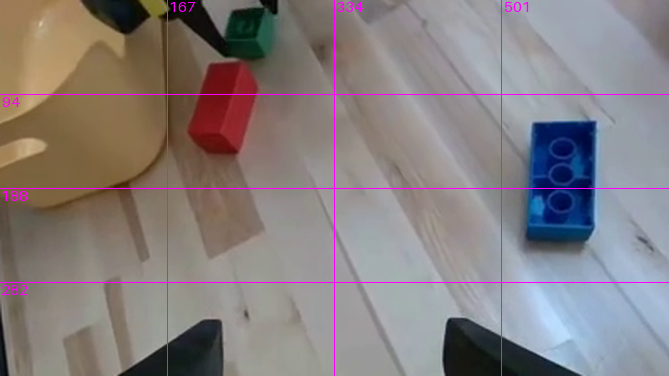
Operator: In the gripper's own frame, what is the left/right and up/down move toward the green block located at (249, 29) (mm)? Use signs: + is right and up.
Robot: -36, 82
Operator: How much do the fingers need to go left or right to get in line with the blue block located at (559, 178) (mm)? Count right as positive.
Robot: 144
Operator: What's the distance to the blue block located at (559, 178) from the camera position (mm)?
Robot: 282
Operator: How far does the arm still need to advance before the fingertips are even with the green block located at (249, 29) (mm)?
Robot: 332
